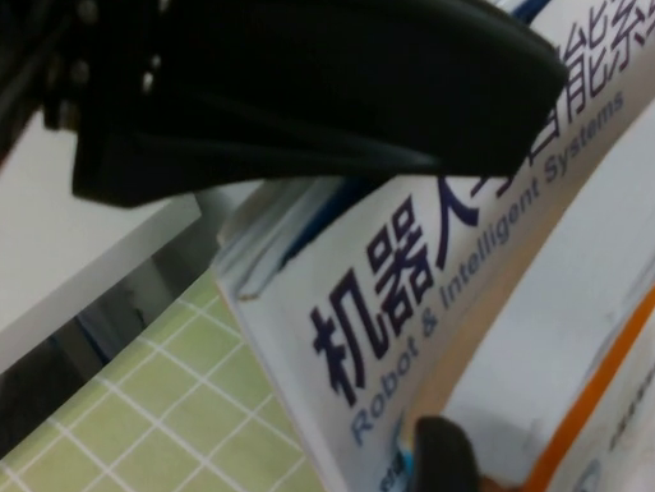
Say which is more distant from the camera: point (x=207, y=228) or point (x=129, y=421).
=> Point (x=207, y=228).
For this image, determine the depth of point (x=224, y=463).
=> ~44.3 cm.
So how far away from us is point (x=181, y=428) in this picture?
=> ~46.8 cm.
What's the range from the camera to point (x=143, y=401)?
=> ~49.0 cm.
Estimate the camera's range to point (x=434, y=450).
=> ~9.8 cm.
